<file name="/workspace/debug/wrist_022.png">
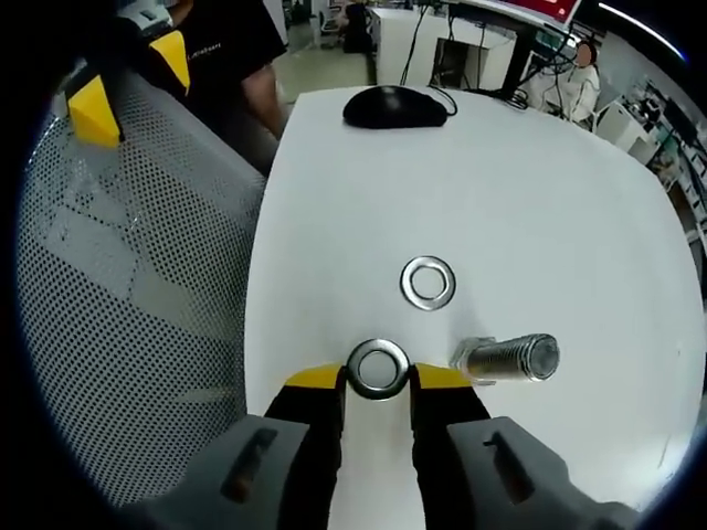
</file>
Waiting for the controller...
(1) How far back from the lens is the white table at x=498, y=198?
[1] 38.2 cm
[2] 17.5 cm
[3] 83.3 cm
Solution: 2
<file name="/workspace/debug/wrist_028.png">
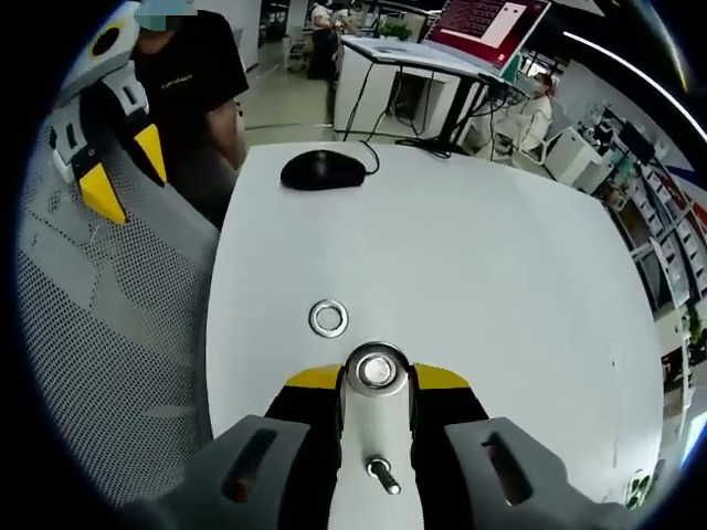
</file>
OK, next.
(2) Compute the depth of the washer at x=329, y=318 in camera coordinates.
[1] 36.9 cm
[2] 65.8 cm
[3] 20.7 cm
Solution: 3
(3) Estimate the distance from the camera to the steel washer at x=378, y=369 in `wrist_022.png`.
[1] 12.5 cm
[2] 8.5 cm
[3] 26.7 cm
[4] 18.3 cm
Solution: 1
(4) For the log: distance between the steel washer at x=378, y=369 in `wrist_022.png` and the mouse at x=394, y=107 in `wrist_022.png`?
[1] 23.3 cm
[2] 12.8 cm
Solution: 1
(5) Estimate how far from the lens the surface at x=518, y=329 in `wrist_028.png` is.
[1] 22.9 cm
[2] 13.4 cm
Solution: 1
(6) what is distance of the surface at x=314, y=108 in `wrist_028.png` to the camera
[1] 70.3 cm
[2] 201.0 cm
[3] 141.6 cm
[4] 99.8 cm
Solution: 2
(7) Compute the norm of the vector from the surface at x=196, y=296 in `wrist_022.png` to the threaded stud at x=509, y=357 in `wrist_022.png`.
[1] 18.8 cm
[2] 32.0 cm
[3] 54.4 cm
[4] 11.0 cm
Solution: 1
